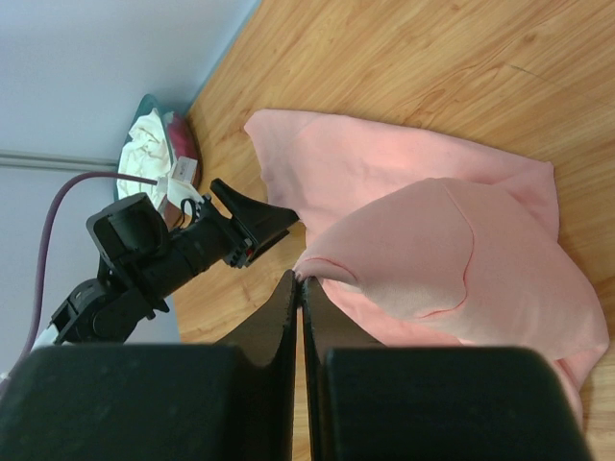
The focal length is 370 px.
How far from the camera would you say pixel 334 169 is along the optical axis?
1.572 ft

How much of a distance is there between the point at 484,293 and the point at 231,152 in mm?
532

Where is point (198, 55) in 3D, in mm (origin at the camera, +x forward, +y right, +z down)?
(707, -201, -332)

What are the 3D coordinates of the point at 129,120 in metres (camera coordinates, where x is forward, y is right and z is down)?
(0.833, -0.392, -0.244)

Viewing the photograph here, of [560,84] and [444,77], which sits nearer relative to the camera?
[560,84]

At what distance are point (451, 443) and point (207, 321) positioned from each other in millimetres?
777

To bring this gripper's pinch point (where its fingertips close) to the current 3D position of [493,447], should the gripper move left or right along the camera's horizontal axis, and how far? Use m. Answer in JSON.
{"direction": "right", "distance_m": 0.016}

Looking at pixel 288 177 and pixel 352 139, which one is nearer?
pixel 352 139

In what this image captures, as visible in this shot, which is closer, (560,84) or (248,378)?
(248,378)

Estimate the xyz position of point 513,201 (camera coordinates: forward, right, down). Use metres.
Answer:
(0.297, 0.169, -0.022)

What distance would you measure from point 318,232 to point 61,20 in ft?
1.701

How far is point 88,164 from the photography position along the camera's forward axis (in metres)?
0.927

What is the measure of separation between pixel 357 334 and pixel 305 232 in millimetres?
447

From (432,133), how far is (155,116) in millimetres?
614

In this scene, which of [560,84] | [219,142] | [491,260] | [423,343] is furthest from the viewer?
[219,142]

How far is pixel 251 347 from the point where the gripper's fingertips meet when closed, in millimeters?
76

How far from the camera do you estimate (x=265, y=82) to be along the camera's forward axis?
0.589m

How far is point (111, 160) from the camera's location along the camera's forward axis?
0.958m

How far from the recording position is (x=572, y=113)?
0.945 feet

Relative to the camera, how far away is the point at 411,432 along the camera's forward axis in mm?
30

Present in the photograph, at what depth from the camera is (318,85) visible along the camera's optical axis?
50.0 cm

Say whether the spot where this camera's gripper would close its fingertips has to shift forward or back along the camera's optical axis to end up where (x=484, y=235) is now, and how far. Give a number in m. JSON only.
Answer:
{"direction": "forward", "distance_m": 0.101}

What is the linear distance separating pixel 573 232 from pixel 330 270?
25.0cm

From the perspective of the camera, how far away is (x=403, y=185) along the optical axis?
1.313ft

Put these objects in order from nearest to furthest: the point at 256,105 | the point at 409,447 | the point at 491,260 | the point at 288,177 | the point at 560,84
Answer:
the point at 409,447
the point at 491,260
the point at 560,84
the point at 288,177
the point at 256,105

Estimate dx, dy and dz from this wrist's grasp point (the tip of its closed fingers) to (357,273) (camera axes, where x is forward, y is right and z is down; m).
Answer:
(0.005, 0.024, -0.002)

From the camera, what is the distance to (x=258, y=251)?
503 mm
